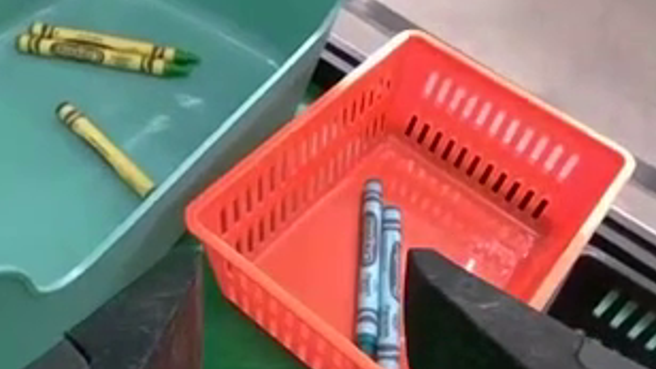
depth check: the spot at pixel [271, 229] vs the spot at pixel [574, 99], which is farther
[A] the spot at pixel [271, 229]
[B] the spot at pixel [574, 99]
B

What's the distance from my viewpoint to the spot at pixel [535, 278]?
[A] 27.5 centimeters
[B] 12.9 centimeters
A

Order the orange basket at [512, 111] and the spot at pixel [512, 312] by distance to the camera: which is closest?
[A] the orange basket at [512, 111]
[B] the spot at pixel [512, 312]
B

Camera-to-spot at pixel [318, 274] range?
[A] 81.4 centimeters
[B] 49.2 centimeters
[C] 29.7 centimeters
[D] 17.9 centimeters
C

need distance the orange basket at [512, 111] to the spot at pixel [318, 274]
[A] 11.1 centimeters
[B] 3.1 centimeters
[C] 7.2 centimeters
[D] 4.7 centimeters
A

